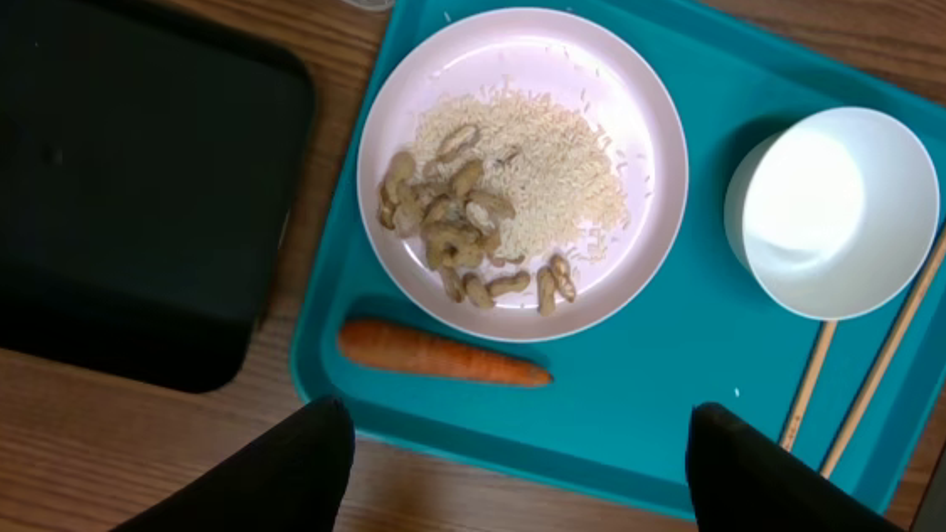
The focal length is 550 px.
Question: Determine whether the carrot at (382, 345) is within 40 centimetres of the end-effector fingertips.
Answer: Yes.

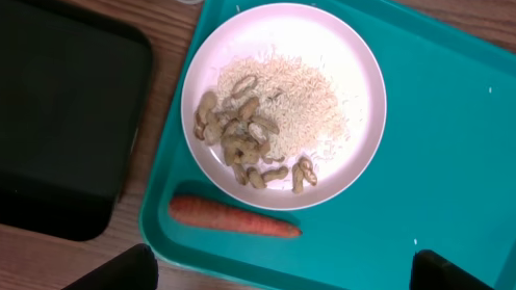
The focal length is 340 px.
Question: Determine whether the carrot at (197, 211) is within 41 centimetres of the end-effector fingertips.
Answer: Yes.

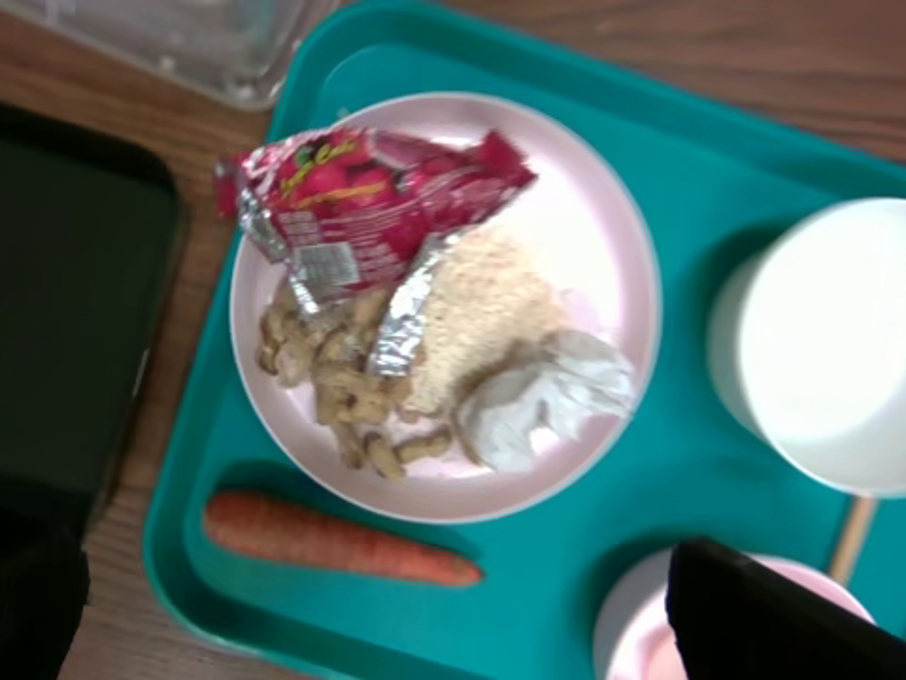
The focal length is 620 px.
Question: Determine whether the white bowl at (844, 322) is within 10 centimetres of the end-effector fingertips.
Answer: No.

